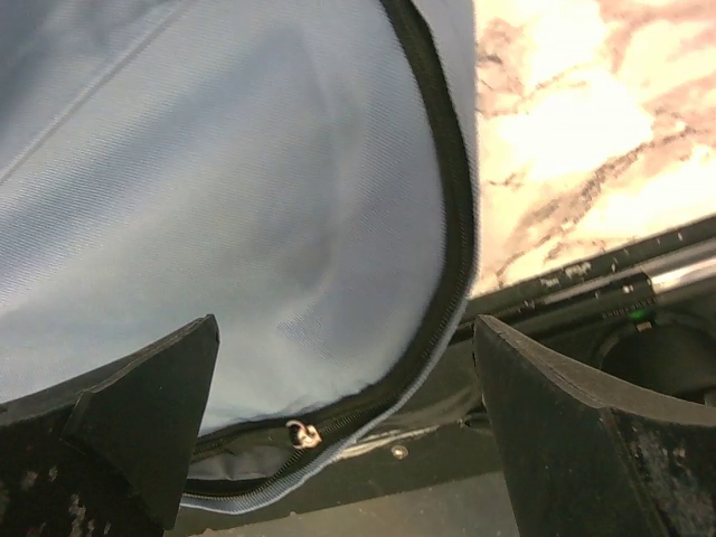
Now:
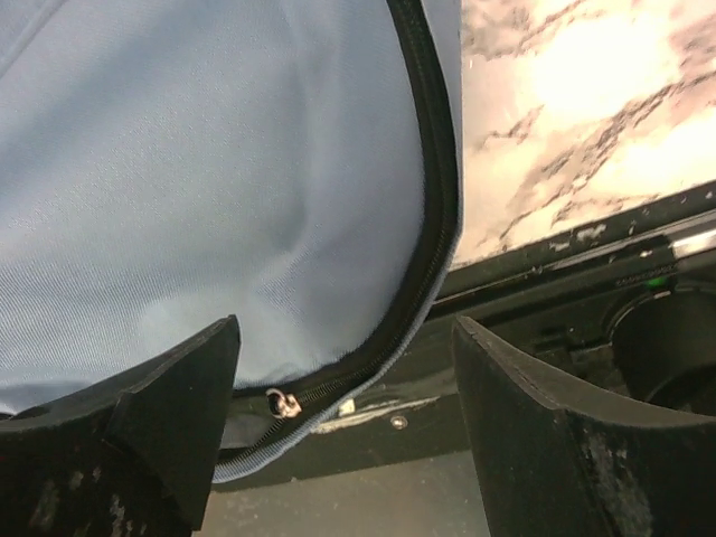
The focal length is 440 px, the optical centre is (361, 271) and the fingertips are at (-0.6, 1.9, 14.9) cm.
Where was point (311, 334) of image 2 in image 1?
[332, 368]
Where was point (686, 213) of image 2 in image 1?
[660, 252]
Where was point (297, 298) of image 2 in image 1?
[317, 334]
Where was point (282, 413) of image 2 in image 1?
[302, 443]
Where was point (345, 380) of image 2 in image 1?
[365, 410]
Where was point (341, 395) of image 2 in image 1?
[362, 424]
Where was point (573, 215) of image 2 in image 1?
[562, 254]
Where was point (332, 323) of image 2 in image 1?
[354, 357]
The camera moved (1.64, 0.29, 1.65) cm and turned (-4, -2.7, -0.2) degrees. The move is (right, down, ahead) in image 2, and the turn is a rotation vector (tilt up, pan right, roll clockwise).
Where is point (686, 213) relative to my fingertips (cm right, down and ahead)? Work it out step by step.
Match in image 1: (660, 252)
Lens distortion: small
Corrected for the turn = (660, 252) rotated by (4, 2.7, 0.2) degrees = (693, 221)
Parallax in y = 221 - 213 = 8 px, too small to triangulate
Estimated depth: about 21.2 cm
Right of the camera: about 15.9 cm
Down from the camera: about -2.9 cm
From the fingertips = (right, down, depth) - fingertips = (15.9, -2.9, 21.2) - (-0.6, 1.9, 14.9) = (16.5, -4.8, 6.3) cm
Is that point where the fingertips would close? no
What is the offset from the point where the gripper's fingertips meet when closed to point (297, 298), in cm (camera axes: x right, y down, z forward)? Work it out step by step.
Match in image 1: (317, 334)
Lens distortion: small
Corrected for the turn = (317, 334) rotated by (4, 2.7, 0.2) degrees = (338, 303)
Parallax in x = 338 - 297 = 41 px
Pixels from centre = 338 - 361 = -23 px
Depth = (focal length * move right - pixels from centre * move ahead) / parallax = (440 * 1.64 - (-23) * 1.65) / 41 = (721.6 - (-37.95)) / 41 = 759.55 / 41 = 18.5 cm
Right of the camera = (x - centre x) * depth / focal length = (297 - 361) * 18.5 / 440 = -2.7 cm
Down from the camera = (y - centre y) * depth / focal length = (298 - 271) * 18.5 / 440 = 1.1 cm
From the fingertips = (right, down, depth) - fingertips = (-2.7, 1.1, 18.5) - (-0.6, 1.9, 14.9) = (-2.1, -0.8, 3.6) cm
Is that point where the fingertips would close? no
